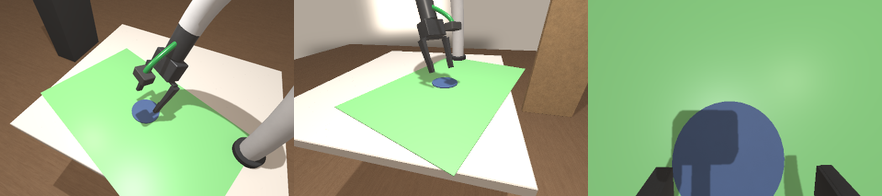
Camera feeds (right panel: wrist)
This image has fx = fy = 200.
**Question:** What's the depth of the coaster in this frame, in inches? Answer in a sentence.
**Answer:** Looking through the camera, the coaster is about 6.7in away.

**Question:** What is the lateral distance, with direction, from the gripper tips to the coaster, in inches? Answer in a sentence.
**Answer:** The left/right displacement of the coaster relative to the tool tip is 0.5in to the left.

